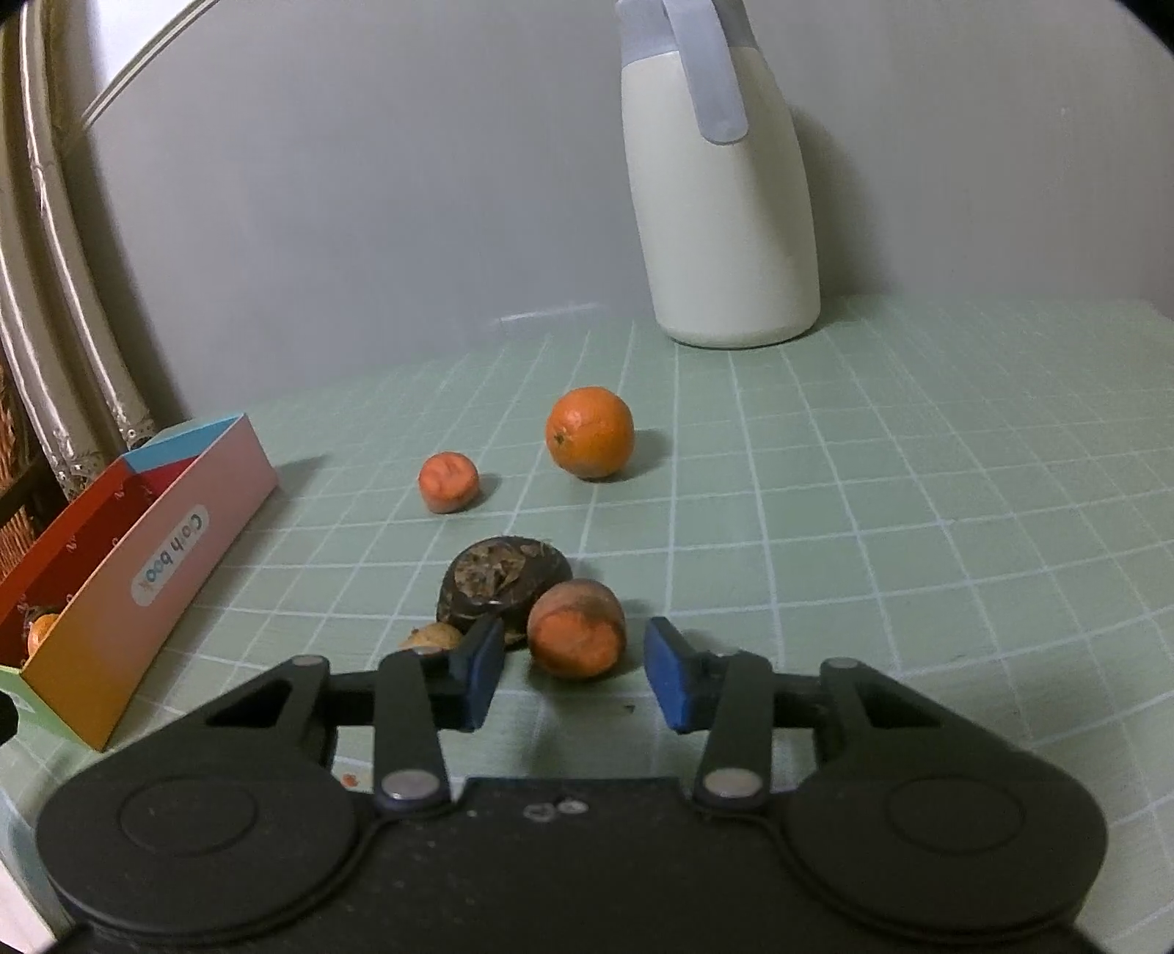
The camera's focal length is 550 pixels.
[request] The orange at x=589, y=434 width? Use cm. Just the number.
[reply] 4
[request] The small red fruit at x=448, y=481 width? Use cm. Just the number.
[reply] 3
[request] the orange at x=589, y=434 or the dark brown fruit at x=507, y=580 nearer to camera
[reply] dark brown fruit
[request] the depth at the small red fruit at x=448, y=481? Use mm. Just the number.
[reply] 262
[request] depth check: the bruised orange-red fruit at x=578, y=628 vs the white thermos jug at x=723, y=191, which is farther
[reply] white thermos jug
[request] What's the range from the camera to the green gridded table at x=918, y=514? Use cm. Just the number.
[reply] 19
